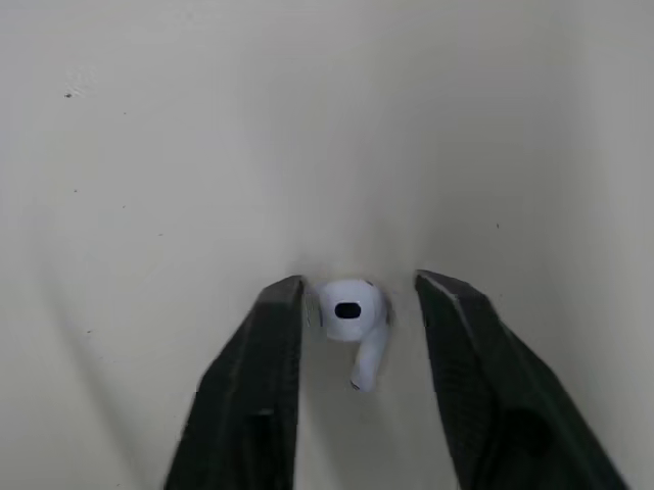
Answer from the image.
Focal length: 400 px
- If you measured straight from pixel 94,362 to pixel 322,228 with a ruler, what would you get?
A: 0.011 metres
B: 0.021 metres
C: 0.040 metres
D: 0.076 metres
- D
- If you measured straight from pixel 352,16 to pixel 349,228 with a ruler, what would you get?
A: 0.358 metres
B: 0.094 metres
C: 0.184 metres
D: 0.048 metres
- D
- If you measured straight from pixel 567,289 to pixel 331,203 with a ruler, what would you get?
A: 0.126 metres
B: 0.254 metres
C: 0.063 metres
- C
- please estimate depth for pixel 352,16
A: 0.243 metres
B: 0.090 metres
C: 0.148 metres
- B
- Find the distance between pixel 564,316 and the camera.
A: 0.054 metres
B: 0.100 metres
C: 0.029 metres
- B
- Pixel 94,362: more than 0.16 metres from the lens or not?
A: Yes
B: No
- B
